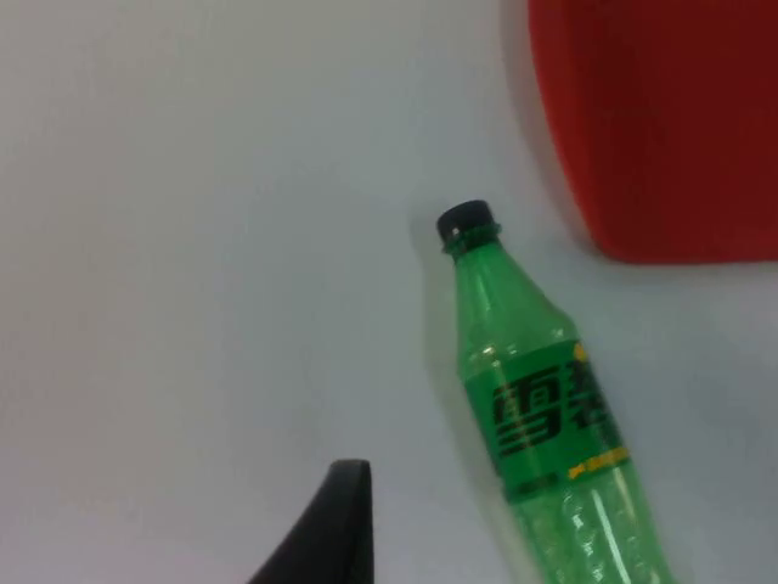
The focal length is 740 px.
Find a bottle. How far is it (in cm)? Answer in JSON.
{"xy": [561, 455], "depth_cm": 32.6}
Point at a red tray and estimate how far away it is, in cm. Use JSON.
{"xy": [660, 88], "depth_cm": 46.8}
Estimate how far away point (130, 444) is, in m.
0.354
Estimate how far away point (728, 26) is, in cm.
49.4
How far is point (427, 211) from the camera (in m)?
0.419
